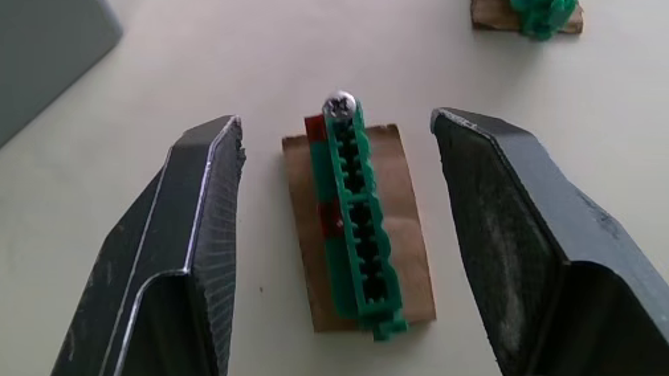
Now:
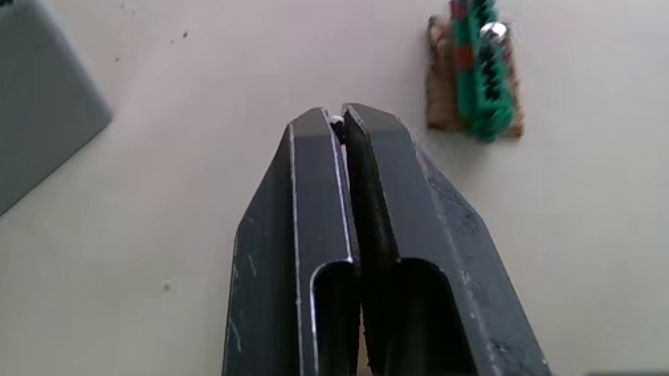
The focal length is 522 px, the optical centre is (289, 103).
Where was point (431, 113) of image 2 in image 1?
[476, 12]
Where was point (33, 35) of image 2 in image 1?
out of view
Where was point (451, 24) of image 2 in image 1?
out of view
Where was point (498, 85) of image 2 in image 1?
out of view
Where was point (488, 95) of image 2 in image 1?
out of view
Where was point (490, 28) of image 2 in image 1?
out of view
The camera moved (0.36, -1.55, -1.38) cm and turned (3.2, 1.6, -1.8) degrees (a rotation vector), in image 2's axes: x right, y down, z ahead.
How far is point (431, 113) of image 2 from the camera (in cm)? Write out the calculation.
Match in image 1: (476, 12)
Lens distortion: small
With the camera's turn undone = (476, 12) rotated by (-3.2, -1.6, 1.8) degrees = (461, 48)
Shift in y = 48 - 113 = -65 px
Pixels from centre = 48 - 103 = -55 px
Depth = (focal length * move down - pixels from centre * move ahead) / shift = (522 * (-1.55) - (-55) * (-1.38)) / (-65) = (-809.1 - 75.9) / (-65) = -885 / (-65) = 13.6 cm
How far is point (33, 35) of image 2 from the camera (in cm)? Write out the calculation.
Match in image 1: out of view, so can't triangulate
Estimated depth: about 10.6 cm
